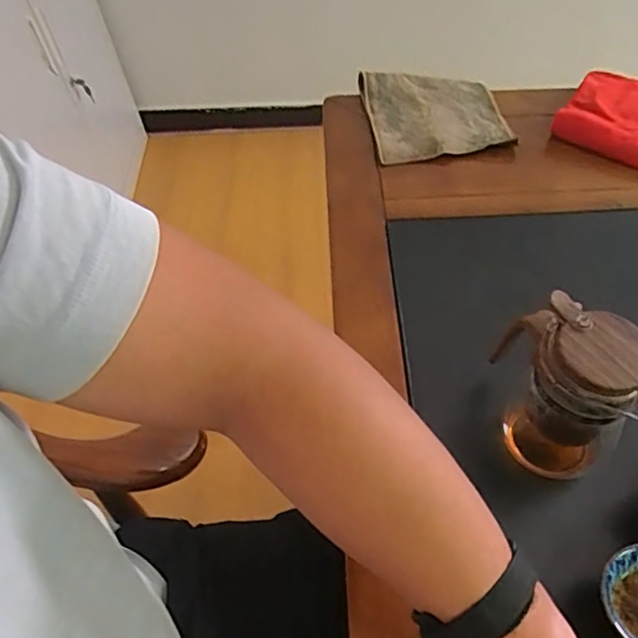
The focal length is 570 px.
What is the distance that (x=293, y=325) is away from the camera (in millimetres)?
304

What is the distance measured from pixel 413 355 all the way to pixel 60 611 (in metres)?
0.380

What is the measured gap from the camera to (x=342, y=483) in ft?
0.932

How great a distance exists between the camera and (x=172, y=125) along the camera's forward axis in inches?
89.30

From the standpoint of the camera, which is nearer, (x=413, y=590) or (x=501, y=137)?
(x=413, y=590)

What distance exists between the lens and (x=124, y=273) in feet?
0.868

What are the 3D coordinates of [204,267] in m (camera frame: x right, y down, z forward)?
(-0.054, -0.024, 0.298)

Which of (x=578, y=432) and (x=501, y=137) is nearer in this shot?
(x=578, y=432)

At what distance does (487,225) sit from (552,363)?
333mm

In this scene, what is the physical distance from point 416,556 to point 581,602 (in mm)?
207

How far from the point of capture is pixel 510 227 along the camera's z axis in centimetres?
67.6

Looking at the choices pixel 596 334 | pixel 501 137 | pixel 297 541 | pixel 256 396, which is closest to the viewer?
pixel 256 396

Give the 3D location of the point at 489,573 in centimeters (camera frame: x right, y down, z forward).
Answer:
(9.3, 13.9, 28.8)

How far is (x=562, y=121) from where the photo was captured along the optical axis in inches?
30.05

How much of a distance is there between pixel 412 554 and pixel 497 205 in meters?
0.511

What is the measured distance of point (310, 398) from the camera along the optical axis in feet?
0.936

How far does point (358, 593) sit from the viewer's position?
1.323 ft

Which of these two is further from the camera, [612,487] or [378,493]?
[612,487]

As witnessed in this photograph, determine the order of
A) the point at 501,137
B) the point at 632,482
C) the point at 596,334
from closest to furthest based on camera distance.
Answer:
the point at 596,334 → the point at 632,482 → the point at 501,137

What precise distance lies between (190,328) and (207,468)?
97.7cm

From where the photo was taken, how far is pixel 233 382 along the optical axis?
0.928 ft

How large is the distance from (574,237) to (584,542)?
15.06 inches

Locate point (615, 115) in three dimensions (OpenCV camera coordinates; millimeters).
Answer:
(400, -272, 759)
